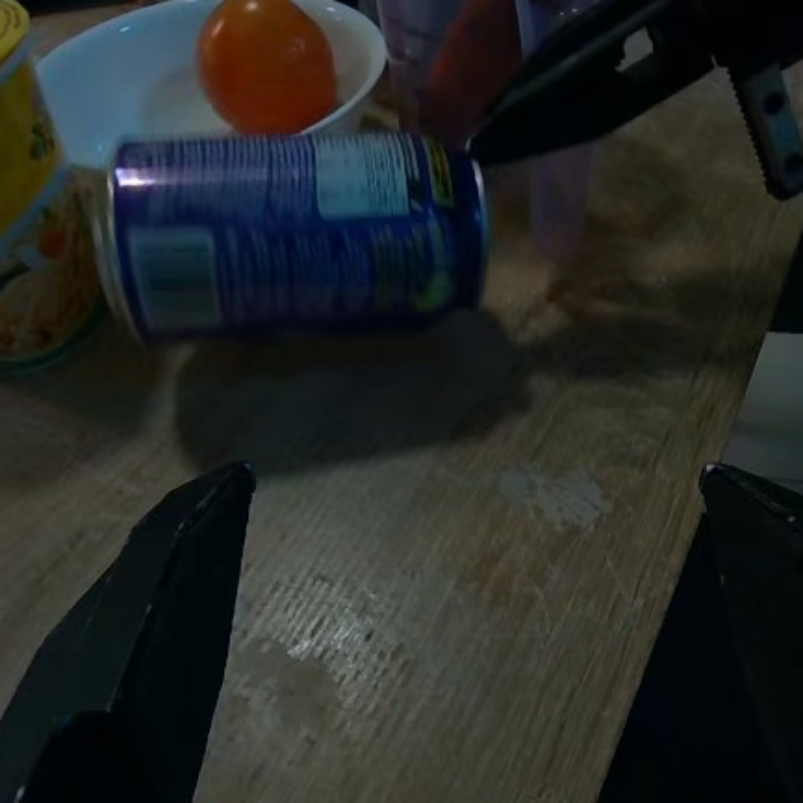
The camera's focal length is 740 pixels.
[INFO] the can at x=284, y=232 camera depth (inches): 9
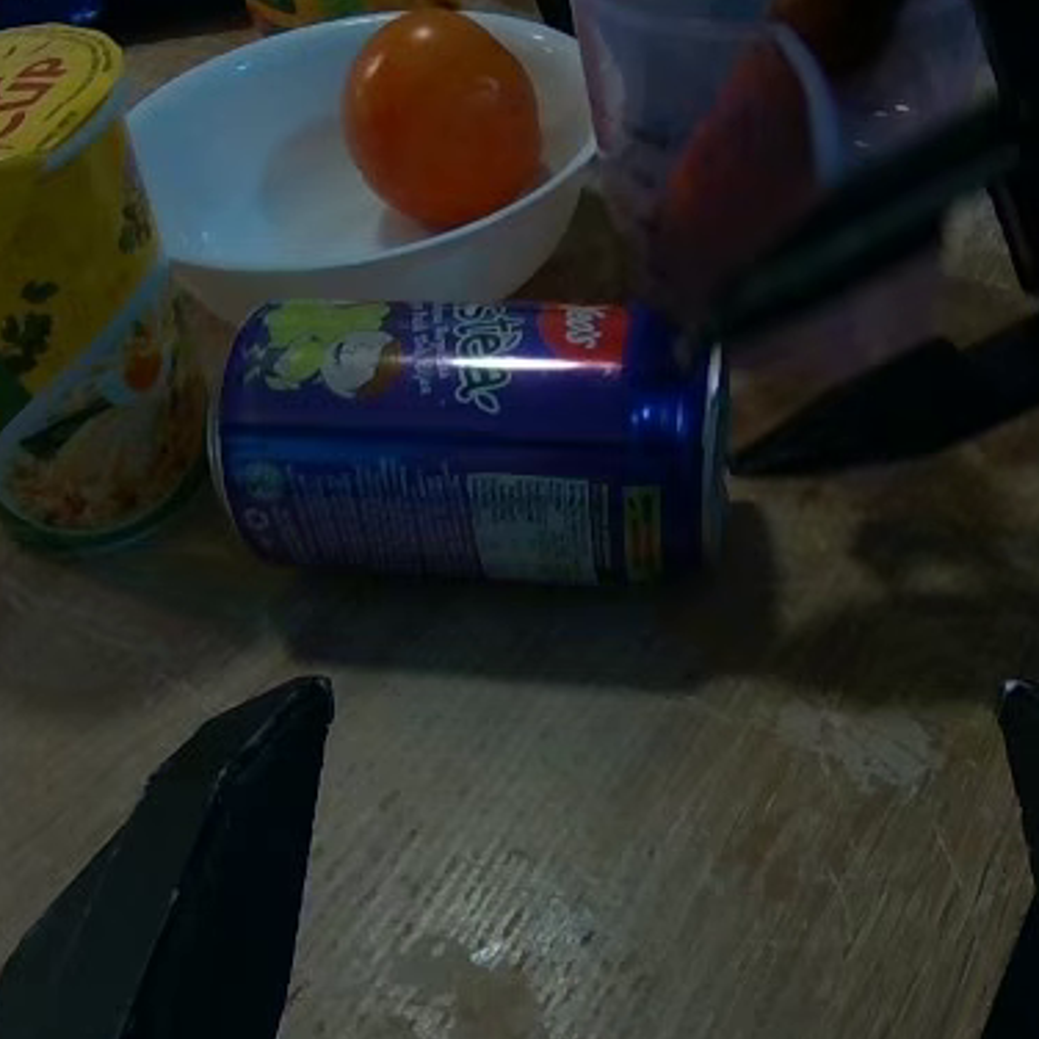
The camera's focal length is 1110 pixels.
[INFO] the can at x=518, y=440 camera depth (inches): 9
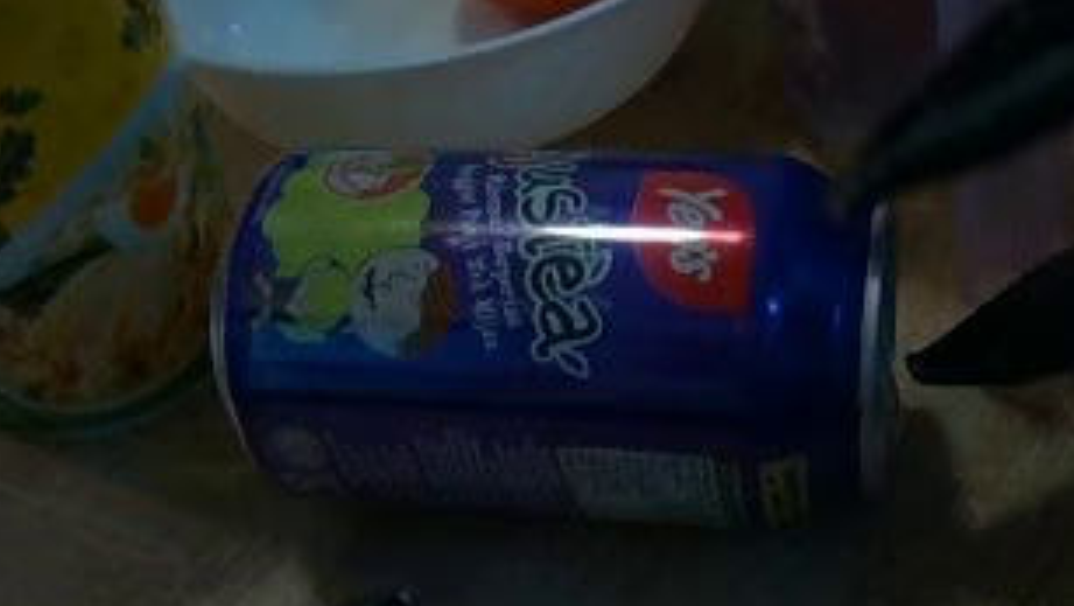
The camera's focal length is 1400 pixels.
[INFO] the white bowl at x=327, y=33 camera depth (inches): 15
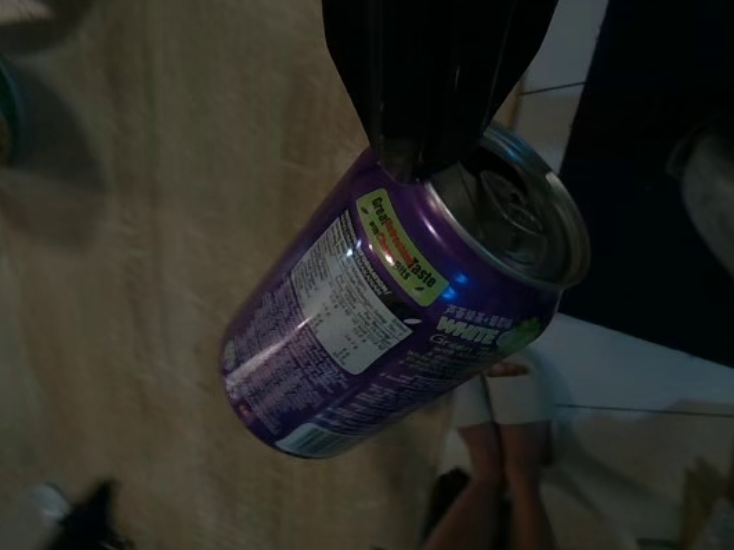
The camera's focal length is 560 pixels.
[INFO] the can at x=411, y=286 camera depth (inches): 5
